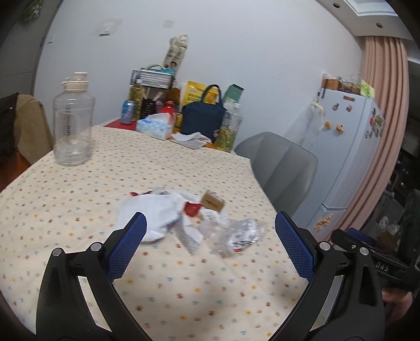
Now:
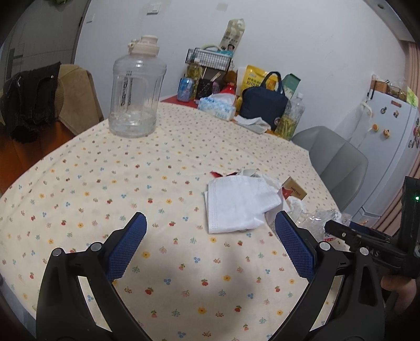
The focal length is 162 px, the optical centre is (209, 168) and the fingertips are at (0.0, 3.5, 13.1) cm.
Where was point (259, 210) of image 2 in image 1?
[156, 225]
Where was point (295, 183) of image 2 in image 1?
[210, 196]
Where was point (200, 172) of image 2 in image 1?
[121, 193]
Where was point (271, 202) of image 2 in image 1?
[168, 217]
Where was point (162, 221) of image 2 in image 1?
[84, 235]
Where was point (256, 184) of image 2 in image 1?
[161, 201]
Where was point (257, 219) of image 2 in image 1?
[155, 232]
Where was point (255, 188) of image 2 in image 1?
[159, 205]
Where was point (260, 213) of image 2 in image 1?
[157, 227]
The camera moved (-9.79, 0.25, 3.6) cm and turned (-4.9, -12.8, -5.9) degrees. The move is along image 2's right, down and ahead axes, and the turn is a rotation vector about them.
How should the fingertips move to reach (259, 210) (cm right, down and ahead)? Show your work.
Same point in image 1: (156, 225)
Lens distortion: too large to triangulate
Depth ≈ 19.9 cm
Right of the camera ≈ 6.5 cm
Down from the camera ≈ 5.6 cm
Offset = (right, down, depth) − fingertips = (6.5, 5.6, 19.9) − (0.0, 3.5, 13.1) = (6.5, 2.1, 6.8) cm
Would the fingertips close on that exact spot? no
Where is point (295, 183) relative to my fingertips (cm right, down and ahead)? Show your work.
Same point in image 1: (210, 196)
Lens distortion: too large to triangulate
Depth ≈ 28.1 cm
Right of the camera ≈ 16.5 cm
Down from the camera ≈ 2.9 cm
Offset = (right, down, depth) − fingertips = (16.5, 2.9, 28.1) − (0.0, 3.5, 13.1) = (16.5, -0.6, 15.0) cm
Would the fingertips close on that exact spot? no
